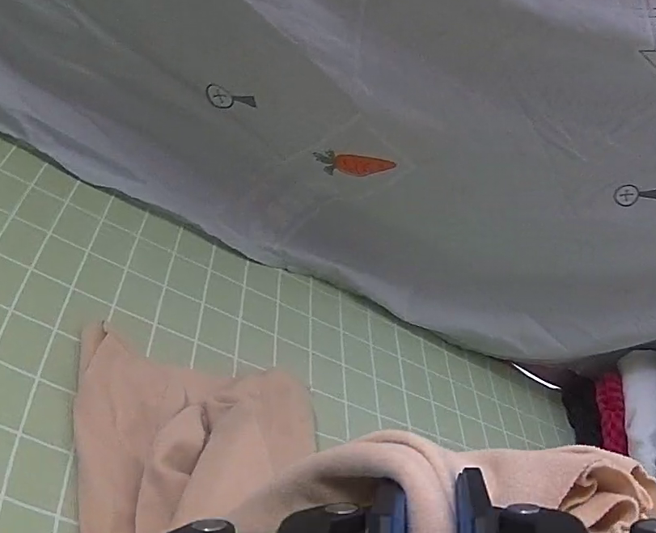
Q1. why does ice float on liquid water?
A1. Ice is less dense than liquid water because water expands when it freezes.

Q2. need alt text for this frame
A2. Robot gripper holding soft peach fabric above a green gridded surface.

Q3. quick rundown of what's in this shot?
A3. A gripper is holding a peach cloth over a green surface with white grid lines, with a printed grey fabric across the top and some dark, red and white items at the right edge.

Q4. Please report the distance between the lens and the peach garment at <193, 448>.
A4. Close to 0.391 m.

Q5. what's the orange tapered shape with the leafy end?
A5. a printed carrot picture

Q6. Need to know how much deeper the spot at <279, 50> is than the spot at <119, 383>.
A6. It's 0.089 m farther away.

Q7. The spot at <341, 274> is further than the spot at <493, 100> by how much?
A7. The spot at <341, 274> sits 0.160 m further back.

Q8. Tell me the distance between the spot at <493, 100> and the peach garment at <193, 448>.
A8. About 0.373 m apart.

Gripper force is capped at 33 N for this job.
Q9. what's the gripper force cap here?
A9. The gripper force is capped at 33 N.

